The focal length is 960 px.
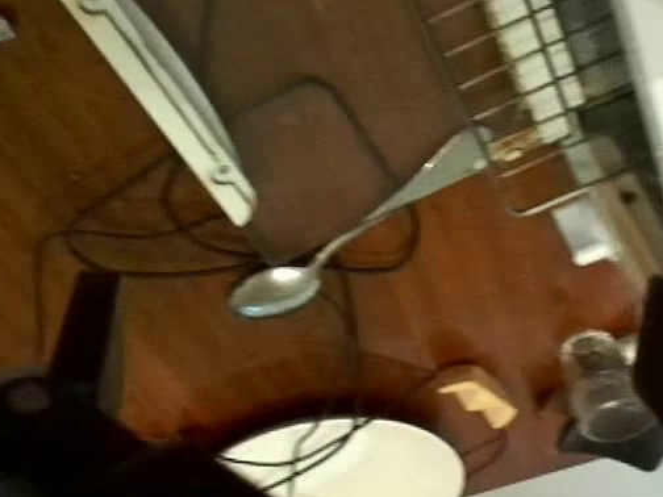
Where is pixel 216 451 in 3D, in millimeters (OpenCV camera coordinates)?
(-89, 155, 740)

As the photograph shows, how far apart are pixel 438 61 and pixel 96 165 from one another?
193 millimetres

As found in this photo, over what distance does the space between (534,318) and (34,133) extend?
14.13 inches

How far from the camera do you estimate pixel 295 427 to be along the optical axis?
72.1 cm

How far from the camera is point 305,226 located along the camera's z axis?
0.563m

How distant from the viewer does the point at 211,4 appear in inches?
17.51

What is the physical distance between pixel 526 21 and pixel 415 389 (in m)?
0.326

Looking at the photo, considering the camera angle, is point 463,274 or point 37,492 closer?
point 37,492

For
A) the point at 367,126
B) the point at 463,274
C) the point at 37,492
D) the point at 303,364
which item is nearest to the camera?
the point at 37,492

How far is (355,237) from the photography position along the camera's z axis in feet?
1.908

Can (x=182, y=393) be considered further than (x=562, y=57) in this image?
Yes

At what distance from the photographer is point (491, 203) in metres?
0.582

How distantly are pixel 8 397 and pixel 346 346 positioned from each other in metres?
0.569

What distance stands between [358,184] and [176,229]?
0.111 metres

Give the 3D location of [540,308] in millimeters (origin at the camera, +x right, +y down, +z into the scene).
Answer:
(135, 39, 668)

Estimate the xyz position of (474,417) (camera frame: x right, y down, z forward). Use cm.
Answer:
(10.3, 12.5, 74.7)

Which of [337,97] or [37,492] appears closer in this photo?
[37,492]

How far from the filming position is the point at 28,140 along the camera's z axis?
0.500 meters

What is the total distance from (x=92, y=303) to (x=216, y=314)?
502mm

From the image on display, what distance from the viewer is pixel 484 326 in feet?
2.206

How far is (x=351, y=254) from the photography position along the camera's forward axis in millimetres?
592

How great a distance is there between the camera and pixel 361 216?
565 millimetres

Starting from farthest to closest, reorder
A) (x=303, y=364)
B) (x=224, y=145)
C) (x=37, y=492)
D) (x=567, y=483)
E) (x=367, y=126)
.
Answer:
(x=567, y=483)
(x=303, y=364)
(x=367, y=126)
(x=224, y=145)
(x=37, y=492)
